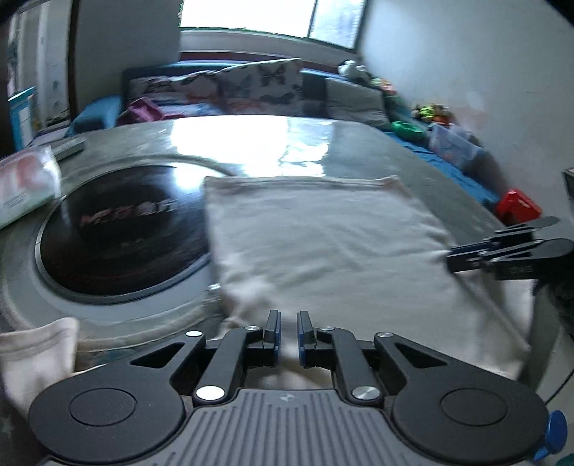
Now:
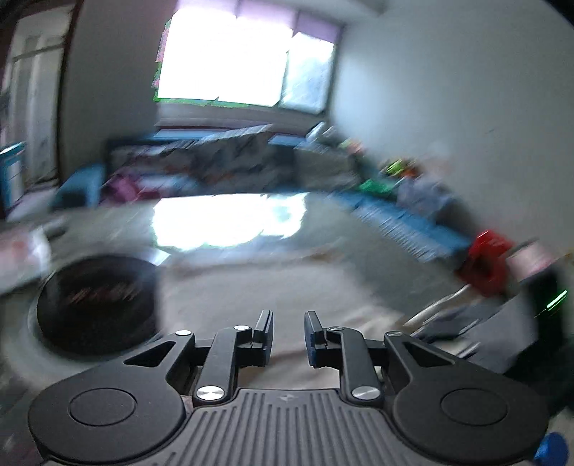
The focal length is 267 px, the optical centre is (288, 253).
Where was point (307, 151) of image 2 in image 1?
[339, 82]
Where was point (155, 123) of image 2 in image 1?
[178, 51]
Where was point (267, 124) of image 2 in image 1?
[296, 58]
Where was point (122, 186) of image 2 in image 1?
[144, 111]
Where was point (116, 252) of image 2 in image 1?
[143, 165]
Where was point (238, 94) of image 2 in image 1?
[265, 25]
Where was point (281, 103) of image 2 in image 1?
[310, 36]
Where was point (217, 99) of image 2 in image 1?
[244, 28]
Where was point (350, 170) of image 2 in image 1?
[380, 109]
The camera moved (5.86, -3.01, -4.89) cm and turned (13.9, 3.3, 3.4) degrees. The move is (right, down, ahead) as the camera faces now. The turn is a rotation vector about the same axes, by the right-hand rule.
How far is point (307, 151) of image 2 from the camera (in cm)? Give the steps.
In image 1: (339, 82)
Lens distortion: too large to triangulate
Depth ≈ 216.8 cm
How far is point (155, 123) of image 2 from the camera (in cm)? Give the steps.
In image 1: (178, 51)
Lens distortion: too large to triangulate
Depth ≈ 162.8 cm
